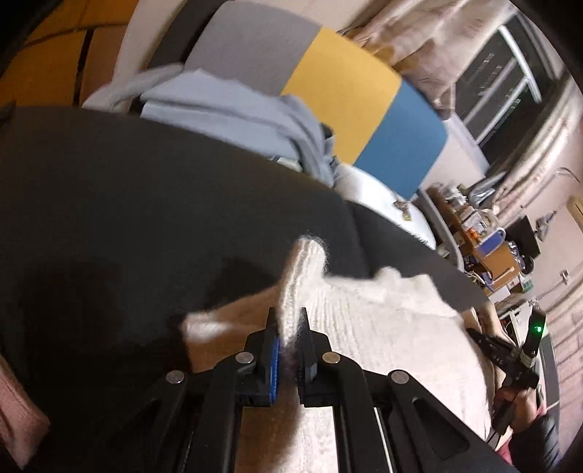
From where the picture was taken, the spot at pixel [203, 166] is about 23.2cm away.
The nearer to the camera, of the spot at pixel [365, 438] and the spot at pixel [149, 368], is the spot at pixel [365, 438].
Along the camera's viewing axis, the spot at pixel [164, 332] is 12.1cm out.
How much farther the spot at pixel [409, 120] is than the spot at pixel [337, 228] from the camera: 41.1cm.
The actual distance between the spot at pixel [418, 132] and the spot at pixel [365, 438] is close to 103.3cm.
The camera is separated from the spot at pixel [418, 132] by 72.6cm.
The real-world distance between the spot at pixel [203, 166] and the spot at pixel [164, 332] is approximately 18.8cm.
